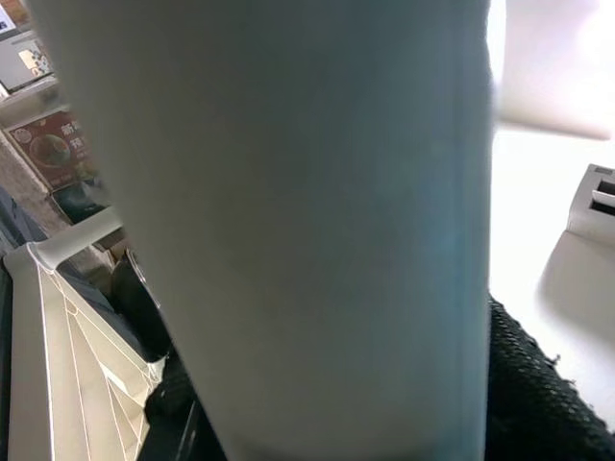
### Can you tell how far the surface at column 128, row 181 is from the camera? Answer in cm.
I'd say 5.4 cm.

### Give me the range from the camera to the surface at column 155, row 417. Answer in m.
It's roughly 0.067 m from the lens.

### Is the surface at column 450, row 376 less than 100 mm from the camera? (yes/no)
yes

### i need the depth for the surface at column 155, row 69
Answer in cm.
Its depth is about 4.6 cm.

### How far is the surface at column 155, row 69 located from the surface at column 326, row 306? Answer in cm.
Best guess: 3.8 cm.

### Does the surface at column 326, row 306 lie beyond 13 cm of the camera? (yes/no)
no

